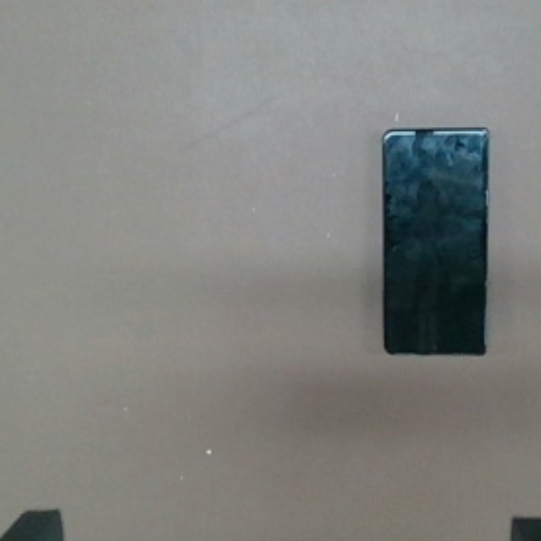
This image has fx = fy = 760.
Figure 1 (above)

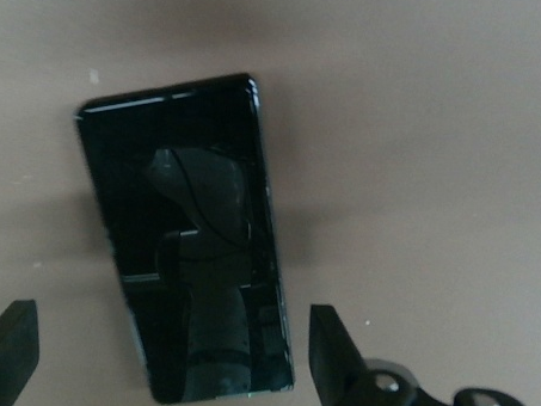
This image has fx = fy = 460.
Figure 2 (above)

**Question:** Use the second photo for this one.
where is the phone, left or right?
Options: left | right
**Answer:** left

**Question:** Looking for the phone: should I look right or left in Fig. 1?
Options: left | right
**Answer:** right

